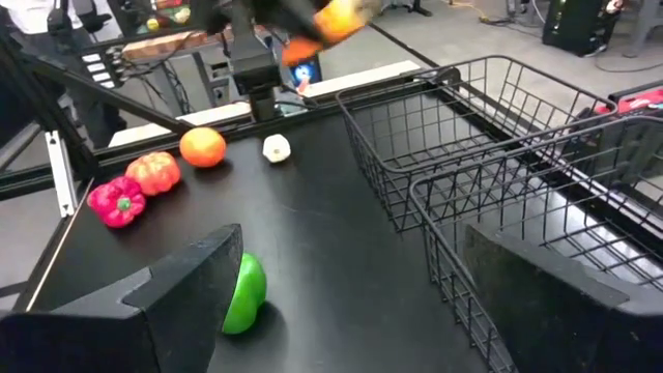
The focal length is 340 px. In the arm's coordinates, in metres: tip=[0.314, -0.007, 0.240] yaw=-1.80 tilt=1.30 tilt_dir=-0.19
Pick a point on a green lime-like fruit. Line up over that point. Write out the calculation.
Green lime-like fruit: pixel (250, 295)
Where the gripper would land: below the picture
Offset right in the picture ≈ -0.118 m
Offset up in the picture ≈ 0.121 m
Picture right, in the arm's axes = (cos(yaw), sin(yaw)) = (cos(-1.80), sin(-1.80)) = (-0.227, -0.974)
Picture up, in the arm's axes = (-sin(yaw), cos(yaw)) = (0.974, -0.227)
Move = offset right × picture right + offset up × picture up = -0.118 × (-0.227, -0.974) + 0.121 × (0.974, -0.227) = (0.145, 0.087) m
New position = tip + move = (0.314, -0.007) + (0.145, 0.087) = (0.459, 0.080) m
Length of the move = √(0.145² + 0.087²) = 0.169 m
Lined up already (within 0.02 m)? 0.169 ≥ 0.02, so no
